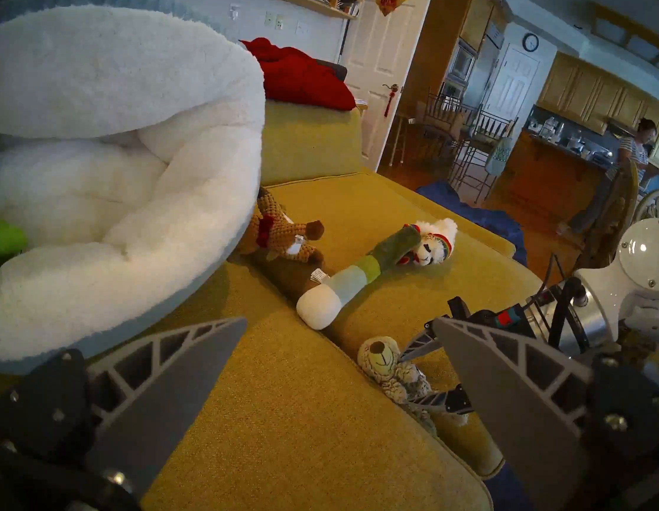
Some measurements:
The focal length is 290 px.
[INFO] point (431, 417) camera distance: 35cm
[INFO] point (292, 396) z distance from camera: 30cm
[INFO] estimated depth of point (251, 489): 22cm
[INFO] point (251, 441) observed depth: 25cm
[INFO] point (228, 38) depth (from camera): 30cm
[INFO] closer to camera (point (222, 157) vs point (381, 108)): point (222, 157)
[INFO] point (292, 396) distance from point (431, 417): 19cm
